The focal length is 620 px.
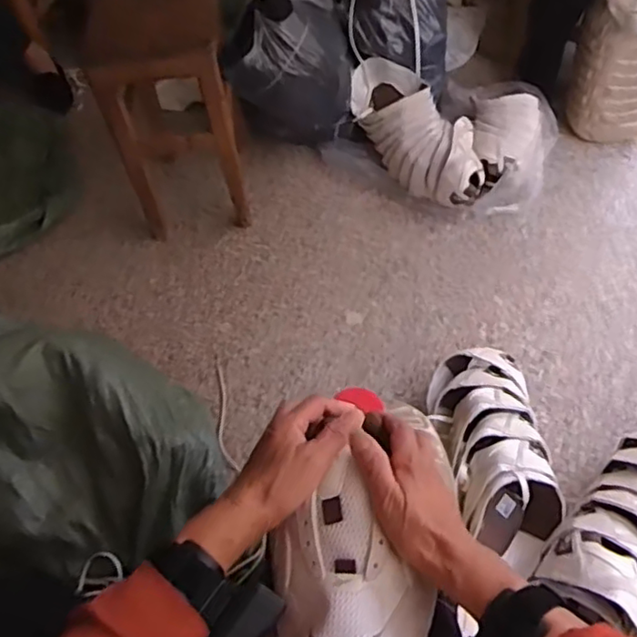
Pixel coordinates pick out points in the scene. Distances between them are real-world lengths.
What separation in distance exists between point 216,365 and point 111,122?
0.462 metres

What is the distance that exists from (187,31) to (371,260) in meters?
0.545

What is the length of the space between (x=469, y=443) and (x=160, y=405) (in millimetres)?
450

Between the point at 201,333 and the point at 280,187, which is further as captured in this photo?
the point at 280,187

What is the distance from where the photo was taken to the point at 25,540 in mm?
840

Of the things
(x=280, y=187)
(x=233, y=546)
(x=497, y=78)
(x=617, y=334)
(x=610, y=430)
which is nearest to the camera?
(x=233, y=546)

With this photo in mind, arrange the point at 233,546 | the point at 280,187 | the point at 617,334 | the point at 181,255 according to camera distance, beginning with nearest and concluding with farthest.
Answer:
1. the point at 233,546
2. the point at 617,334
3. the point at 181,255
4. the point at 280,187

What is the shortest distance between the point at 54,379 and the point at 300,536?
547 millimetres

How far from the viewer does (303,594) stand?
447 millimetres

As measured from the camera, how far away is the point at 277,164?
1.483 metres

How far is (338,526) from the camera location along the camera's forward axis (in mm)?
458

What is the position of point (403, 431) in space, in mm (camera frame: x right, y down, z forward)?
(72, 95, 513)

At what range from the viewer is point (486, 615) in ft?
1.281

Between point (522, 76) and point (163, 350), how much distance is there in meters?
1.091

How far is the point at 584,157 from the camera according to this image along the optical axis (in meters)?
1.433

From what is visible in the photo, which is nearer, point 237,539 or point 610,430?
point 237,539

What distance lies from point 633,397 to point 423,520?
2.411 feet

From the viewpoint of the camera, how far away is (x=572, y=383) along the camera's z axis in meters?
1.051

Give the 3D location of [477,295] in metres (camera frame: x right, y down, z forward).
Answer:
(0.313, -0.045, 1.198)

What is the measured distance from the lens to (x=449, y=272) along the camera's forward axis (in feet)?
4.113

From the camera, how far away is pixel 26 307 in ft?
3.954

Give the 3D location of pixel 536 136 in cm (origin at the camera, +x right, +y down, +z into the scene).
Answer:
(46.8, -39.1, 130.7)
